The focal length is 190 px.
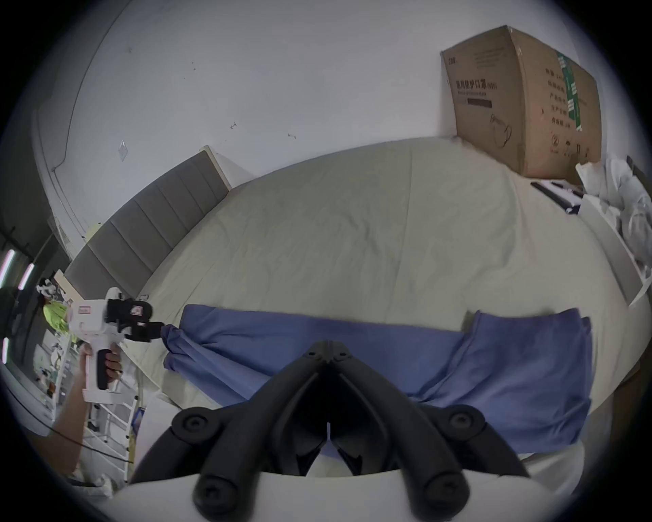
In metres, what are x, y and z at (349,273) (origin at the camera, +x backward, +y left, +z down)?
(-0.301, -0.038, 0.019)

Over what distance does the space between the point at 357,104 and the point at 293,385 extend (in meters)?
1.13

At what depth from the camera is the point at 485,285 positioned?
0.672 feet

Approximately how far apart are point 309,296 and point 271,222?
1.018ft

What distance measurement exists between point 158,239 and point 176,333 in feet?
2.40

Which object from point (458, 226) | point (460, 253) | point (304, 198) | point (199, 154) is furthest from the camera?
point (199, 154)

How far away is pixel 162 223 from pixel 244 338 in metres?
0.90

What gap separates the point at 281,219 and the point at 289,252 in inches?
6.59

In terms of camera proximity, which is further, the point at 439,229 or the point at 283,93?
the point at 283,93

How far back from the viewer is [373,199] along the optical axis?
0.45 m

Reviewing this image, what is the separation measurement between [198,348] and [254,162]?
118.4 centimetres

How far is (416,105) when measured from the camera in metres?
0.71

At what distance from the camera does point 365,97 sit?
0.74 metres

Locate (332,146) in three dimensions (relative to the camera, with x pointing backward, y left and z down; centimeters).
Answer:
(-97.0, -4.0, -64.8)

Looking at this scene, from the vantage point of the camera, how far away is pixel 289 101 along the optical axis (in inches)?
31.75

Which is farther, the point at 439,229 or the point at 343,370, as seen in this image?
the point at 439,229

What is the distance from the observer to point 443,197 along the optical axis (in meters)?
0.37

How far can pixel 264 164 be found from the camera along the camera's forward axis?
1.10 m

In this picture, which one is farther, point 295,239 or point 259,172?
point 259,172

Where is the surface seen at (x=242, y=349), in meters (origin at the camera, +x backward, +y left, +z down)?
(-0.250, 0.122, 0.131)

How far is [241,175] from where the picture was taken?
1173mm

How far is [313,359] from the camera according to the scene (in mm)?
86

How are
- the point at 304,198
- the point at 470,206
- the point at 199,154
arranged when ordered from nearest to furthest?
the point at 470,206
the point at 304,198
the point at 199,154
